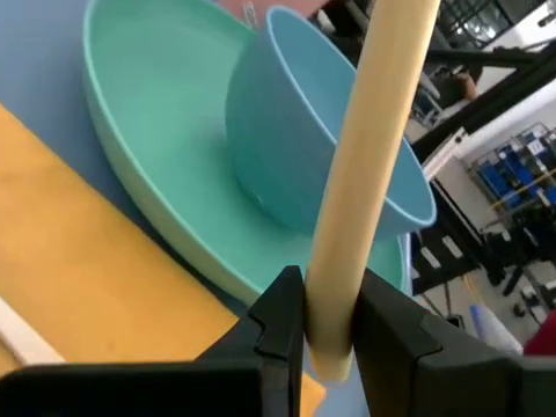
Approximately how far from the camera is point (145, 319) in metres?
0.141

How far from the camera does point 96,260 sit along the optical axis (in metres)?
0.139

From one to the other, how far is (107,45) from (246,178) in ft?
0.339

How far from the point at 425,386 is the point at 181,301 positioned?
0.119 m

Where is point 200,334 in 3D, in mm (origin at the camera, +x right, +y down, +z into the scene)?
(-32, 52, 154)

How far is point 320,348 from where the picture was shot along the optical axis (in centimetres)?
8.8

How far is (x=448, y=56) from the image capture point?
0.583m

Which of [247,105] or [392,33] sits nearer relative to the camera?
[392,33]

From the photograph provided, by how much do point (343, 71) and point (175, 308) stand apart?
0.206 m

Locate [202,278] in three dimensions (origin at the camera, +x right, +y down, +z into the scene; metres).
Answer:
(-0.035, 0.032, 0.172)

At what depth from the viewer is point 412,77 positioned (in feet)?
0.247

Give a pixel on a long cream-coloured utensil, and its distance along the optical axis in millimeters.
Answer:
(375, 139), 77 millimeters

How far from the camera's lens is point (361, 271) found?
0.084 m

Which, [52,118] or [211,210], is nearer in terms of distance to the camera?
[52,118]

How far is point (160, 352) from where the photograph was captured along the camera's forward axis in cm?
13.8

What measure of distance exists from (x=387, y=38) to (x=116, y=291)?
0.122m

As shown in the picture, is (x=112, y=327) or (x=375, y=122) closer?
(x=375, y=122)

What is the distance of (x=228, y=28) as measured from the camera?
300 millimetres
